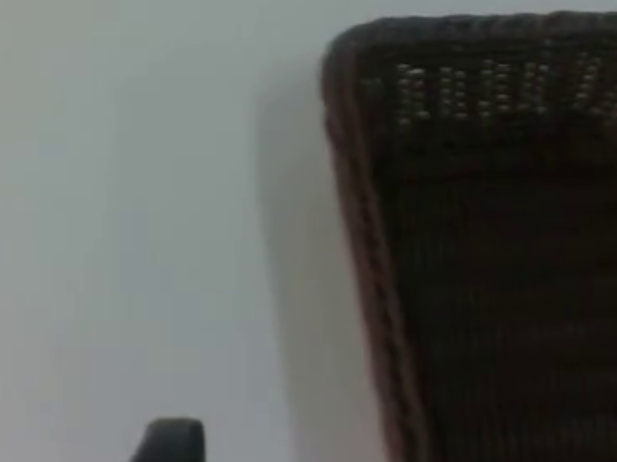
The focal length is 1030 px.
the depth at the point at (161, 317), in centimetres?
47.0 cm
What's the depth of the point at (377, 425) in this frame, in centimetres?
45.8 cm
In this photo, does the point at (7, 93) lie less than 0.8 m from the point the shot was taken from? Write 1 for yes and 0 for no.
1
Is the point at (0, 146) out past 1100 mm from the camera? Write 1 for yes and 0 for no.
0
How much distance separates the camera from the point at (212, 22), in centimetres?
57.3 cm
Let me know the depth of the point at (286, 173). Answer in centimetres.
52.4 cm
